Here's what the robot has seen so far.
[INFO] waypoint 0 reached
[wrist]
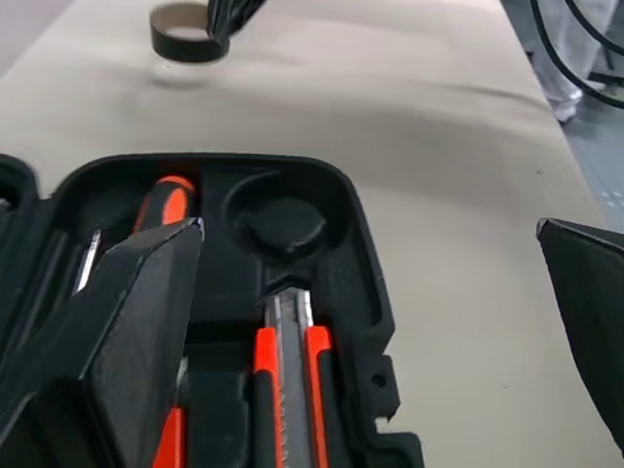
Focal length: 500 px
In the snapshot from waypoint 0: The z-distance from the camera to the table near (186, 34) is thirty-six centimetres.
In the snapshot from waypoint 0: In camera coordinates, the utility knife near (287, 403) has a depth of seventeen centimetres.
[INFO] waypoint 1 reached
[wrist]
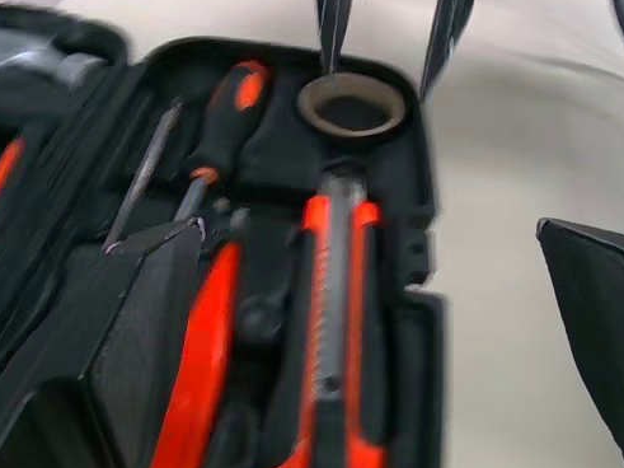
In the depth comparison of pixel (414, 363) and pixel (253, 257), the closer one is pixel (414, 363).
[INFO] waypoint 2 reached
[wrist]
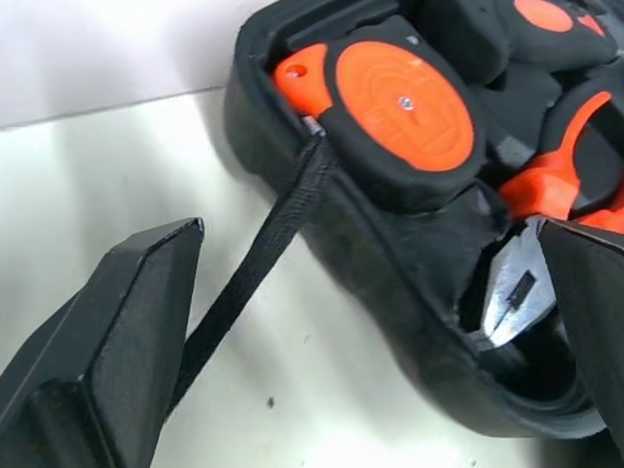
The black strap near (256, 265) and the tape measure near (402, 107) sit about six centimetres from each other.
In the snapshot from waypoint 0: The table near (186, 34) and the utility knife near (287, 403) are twenty-nine centimetres apart.
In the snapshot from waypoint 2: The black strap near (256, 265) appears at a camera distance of eleven centimetres.
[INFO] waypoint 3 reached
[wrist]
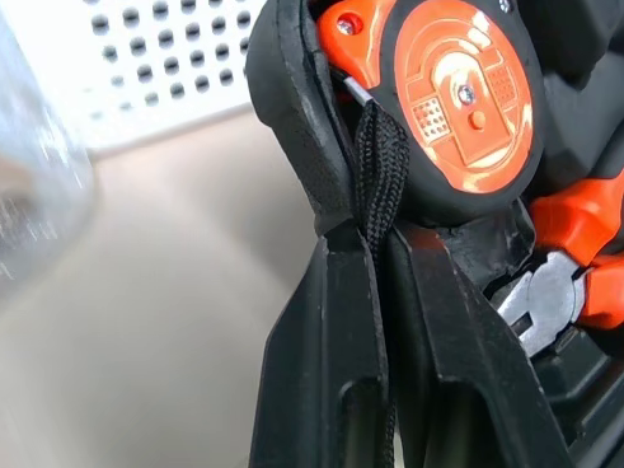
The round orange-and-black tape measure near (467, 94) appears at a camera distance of eleven centimetres.
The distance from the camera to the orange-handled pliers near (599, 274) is fourteen centimetres.
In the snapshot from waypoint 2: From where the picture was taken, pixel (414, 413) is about thirteen centimetres away.
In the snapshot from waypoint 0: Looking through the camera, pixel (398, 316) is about twenty-two centimetres away.
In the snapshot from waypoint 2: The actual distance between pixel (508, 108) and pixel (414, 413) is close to eleven centimetres.
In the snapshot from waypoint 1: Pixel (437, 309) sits sixteen centimetres from the camera.
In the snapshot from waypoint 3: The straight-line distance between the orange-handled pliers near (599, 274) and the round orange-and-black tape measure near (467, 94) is seven centimetres.
